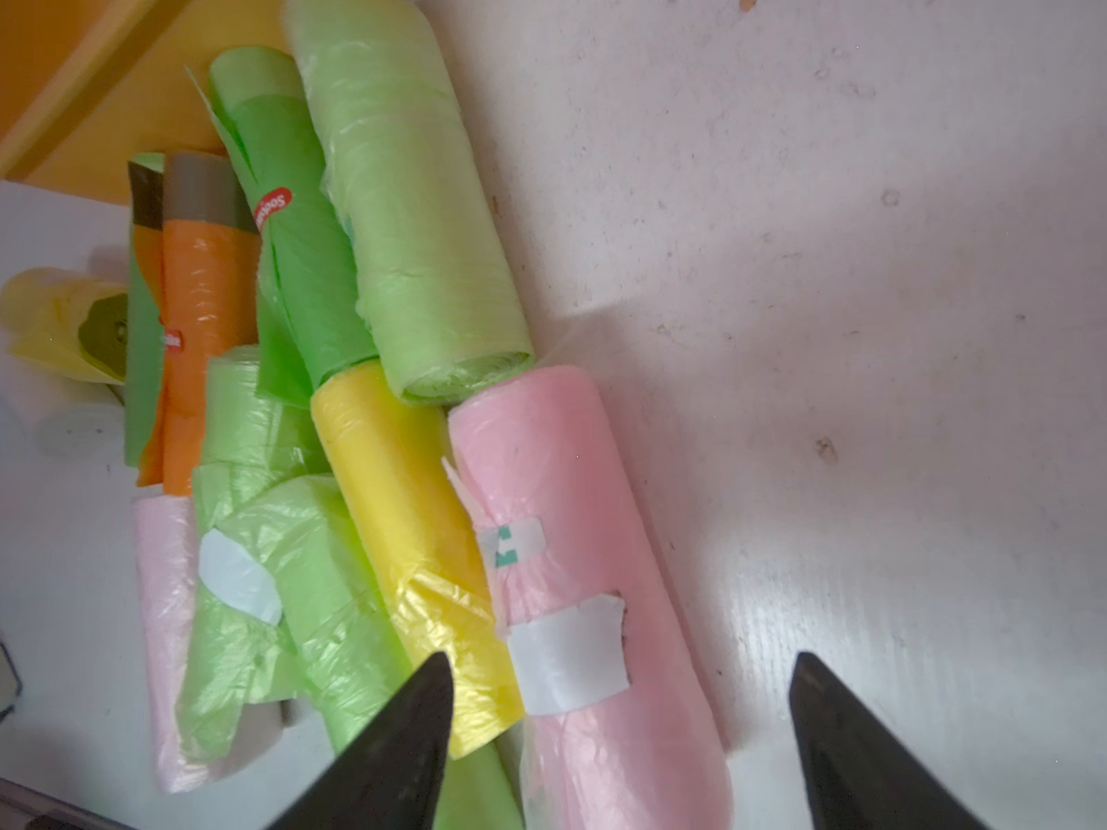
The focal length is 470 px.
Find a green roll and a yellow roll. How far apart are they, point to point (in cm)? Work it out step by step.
Green roll: pixel (441, 309), depth ≈ 15.2 cm
Yellow roll: pixel (386, 439), depth ≈ 17.2 cm
Gap in the image plane ≈ 4.9 cm
Depth gap = 17.2 − 15.2 = 2.0 cm
Straight-line distance = √(gap in the image plane² + depth gap²) = √(4.9² + 2.0²) = 5.3 cm
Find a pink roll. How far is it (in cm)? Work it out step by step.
Location: (625, 756)
Edge pixels: (500, 625), (665, 592)
Size in the image = √((665 − 500)² + (625 − 592)²) = 168 px
Physical size ≈ 5.0 cm
Depth = focal length × physical size ÷ size in the image = 470 × 5.0 ÷ 168 = 14.0 cm
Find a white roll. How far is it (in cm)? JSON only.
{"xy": [72, 427], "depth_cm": 35.0}
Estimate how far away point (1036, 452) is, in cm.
12.3
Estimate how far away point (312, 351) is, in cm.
17.8
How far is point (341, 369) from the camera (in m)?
0.18
